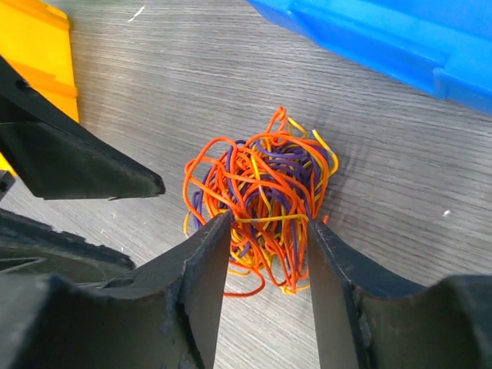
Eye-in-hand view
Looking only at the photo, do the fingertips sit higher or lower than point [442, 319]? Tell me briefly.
In the photo, the fingertips appear higher than point [442, 319].

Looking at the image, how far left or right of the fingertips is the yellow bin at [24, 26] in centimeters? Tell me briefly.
Should be 23.9 centimetres left.

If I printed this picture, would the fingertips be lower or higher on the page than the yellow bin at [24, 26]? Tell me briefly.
In the picture, the fingertips appear lower than the yellow bin at [24, 26].

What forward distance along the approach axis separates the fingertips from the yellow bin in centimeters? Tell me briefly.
Something like 23.8 centimetres.

